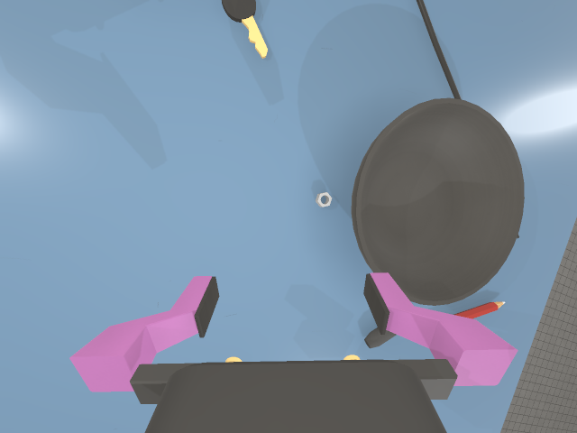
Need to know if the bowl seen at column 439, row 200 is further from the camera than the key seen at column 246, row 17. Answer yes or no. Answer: Yes.
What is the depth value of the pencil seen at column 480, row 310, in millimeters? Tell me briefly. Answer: Estimated at 204 mm.
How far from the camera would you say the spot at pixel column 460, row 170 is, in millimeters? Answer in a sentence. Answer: It's 181 mm away.
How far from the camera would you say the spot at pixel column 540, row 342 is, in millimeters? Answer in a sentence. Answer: I'd estimate 1315 mm.
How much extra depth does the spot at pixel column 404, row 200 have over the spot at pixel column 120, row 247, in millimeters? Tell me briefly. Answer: 40 mm behind.
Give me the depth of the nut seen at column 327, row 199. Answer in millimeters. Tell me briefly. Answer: Estimated at 165 mm.
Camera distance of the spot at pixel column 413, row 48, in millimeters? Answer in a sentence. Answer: The camera is 175 mm from the spot at pixel column 413, row 48.
